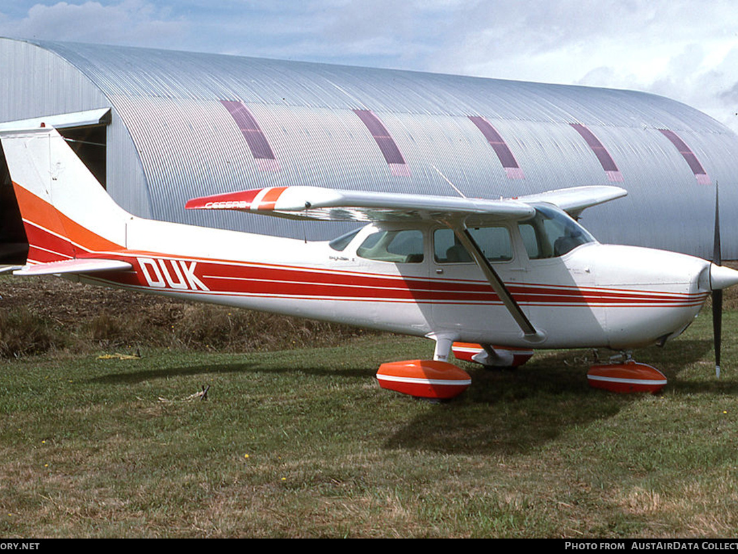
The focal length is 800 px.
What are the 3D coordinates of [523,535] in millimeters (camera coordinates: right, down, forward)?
(884, 1476, 4600)

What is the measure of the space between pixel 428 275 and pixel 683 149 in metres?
22.6

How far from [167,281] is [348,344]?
497cm

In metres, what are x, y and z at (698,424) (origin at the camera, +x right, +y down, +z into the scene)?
(2.95, 1.32, 7.22)

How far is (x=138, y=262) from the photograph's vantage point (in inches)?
399

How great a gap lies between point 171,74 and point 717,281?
1701cm

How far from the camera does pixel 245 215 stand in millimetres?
19498

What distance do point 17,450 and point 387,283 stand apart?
4211mm

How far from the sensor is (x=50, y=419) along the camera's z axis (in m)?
8.07

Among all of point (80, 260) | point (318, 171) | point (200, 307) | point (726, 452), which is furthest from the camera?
point (318, 171)

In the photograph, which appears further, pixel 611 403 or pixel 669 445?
pixel 611 403

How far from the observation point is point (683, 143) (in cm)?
2888

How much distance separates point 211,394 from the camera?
9.20 meters

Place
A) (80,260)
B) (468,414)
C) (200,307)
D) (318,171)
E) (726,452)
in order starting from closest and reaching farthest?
1. (726,452)
2. (468,414)
3. (80,260)
4. (200,307)
5. (318,171)

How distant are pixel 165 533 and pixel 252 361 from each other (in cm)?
701

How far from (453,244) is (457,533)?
4.62 metres

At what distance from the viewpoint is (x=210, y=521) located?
4.97m

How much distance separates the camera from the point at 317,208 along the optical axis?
633 centimetres

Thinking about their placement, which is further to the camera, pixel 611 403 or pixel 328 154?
pixel 328 154

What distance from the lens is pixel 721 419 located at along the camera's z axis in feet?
24.1

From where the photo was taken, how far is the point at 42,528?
4946mm

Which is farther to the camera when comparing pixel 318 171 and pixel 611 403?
pixel 318 171

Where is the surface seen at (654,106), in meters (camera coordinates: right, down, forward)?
(11.24, -6.69, 31.71)
